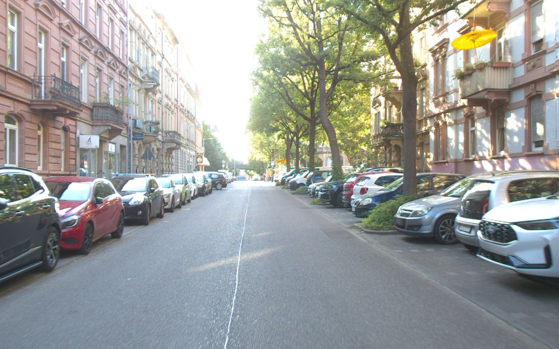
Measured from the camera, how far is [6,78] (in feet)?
64.0

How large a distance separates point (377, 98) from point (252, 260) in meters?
40.4

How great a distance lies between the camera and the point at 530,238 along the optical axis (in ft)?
22.0

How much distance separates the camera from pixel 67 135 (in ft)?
86.1

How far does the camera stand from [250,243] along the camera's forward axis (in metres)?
12.2

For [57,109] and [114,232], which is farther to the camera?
[57,109]

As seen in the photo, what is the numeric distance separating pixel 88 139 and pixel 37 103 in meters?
5.92

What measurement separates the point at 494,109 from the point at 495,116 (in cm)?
40

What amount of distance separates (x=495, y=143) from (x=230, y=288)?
69.5 ft

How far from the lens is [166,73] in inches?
2093

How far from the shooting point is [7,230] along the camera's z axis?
287 inches

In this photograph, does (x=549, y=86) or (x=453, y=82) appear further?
(x=453, y=82)

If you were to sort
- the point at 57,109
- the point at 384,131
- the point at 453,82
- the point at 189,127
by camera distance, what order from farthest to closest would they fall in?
the point at 189,127 > the point at 384,131 > the point at 453,82 > the point at 57,109

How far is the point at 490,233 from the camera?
760 cm

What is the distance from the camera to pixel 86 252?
1079 centimetres

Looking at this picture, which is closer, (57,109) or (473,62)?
(57,109)

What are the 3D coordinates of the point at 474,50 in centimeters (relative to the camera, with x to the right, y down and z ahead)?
(991, -601, 2740)

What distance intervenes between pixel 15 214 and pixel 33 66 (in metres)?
16.2

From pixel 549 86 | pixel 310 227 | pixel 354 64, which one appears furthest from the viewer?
pixel 354 64

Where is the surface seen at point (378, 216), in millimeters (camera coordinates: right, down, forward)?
(2633, 1054, 14366)

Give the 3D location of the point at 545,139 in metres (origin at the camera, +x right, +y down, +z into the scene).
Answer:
(10.25, -1.28, 20.78)

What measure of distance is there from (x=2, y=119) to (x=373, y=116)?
36157mm

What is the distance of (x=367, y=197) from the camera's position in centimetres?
1646
